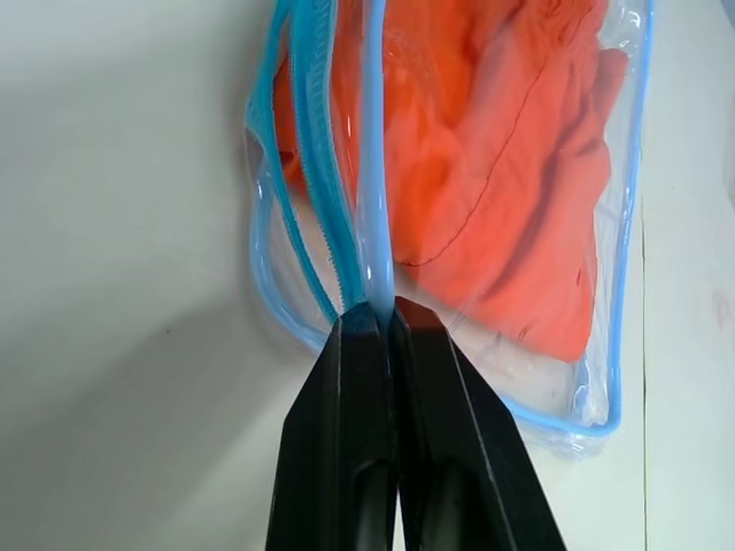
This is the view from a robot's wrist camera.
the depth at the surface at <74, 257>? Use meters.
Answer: 0.096 m, roughly.
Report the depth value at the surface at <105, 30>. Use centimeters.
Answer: 10.8 cm from the camera.
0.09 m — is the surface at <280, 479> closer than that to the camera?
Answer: Yes.
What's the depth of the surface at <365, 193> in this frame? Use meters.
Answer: Looks like 0.096 m.
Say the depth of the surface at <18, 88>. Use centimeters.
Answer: Depth: 9.5 cm.
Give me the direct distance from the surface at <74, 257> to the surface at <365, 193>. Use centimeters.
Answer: ~6.4 cm
